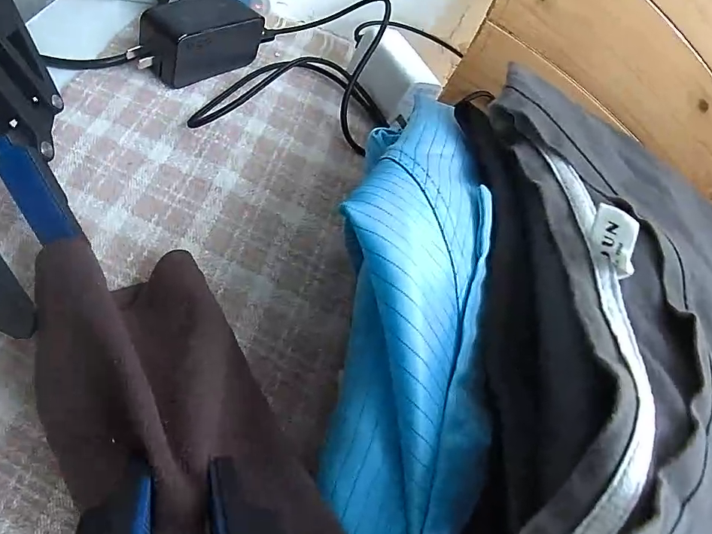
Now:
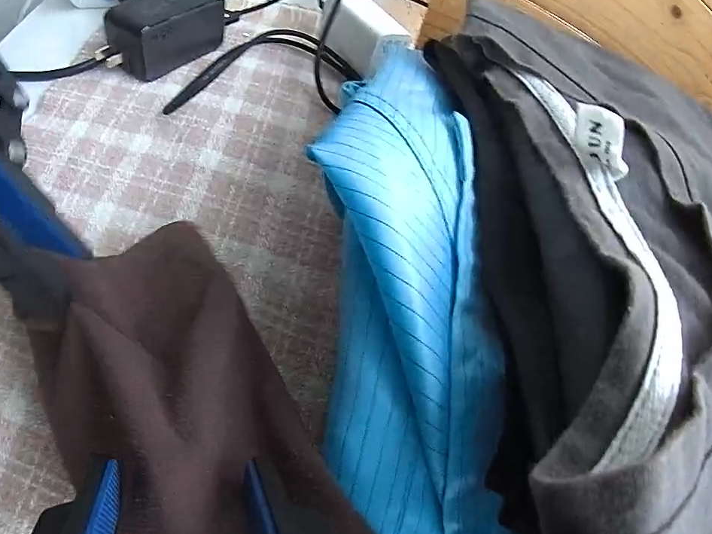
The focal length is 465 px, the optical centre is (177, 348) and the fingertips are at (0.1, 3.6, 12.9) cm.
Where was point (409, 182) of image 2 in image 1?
[430, 252]
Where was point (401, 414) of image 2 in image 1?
[389, 469]
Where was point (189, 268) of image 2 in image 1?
[191, 303]
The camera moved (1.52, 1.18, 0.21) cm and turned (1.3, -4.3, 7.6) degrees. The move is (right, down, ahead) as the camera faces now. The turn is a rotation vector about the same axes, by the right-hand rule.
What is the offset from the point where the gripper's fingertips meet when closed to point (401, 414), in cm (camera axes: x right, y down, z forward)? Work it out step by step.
In image 1: (389, 469)
Lens distortion: too large to triangulate
Estimated depth ≈ 11.5 cm
Right of the camera ≈ 6.1 cm
Down from the camera ≈ 1.8 cm
Offset = (right, down, depth) − fingertips = (6.1, 1.8, 11.5) − (0.1, 3.6, 12.9) = (6.0, -1.8, -1.4) cm
Between the fingers? no
